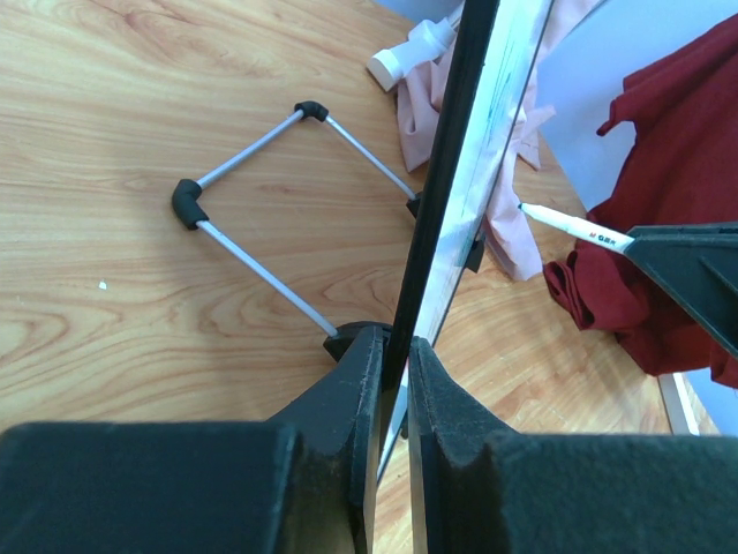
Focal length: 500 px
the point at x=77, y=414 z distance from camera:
0.17 metres
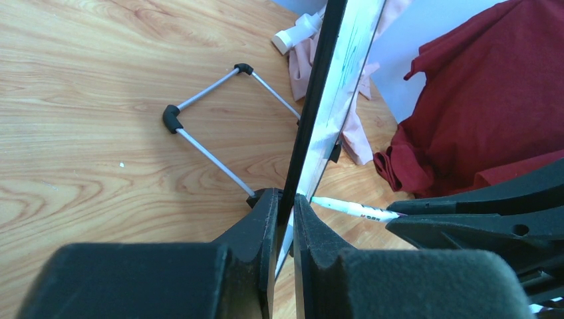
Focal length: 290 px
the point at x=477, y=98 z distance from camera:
0.58 metres
